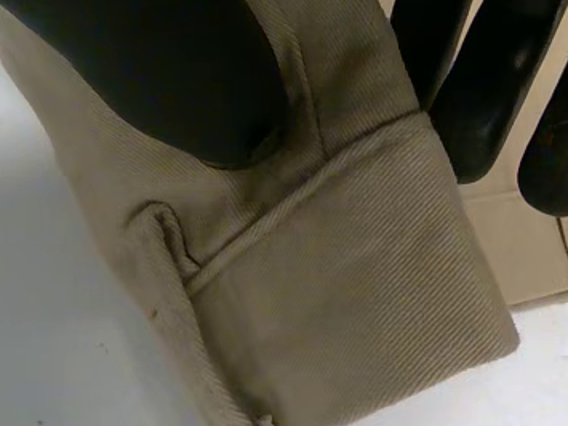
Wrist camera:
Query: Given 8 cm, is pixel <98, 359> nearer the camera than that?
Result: Nope
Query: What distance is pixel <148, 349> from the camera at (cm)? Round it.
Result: The camera is 17 cm from pixel <148, 349>.
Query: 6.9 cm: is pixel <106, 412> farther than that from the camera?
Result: Yep
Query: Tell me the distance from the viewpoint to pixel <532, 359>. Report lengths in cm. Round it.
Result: Roughly 23 cm from the viewpoint.
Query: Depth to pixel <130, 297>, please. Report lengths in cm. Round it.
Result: Around 17 cm.
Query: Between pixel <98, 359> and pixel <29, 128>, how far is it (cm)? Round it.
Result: That's roughly 6 cm.
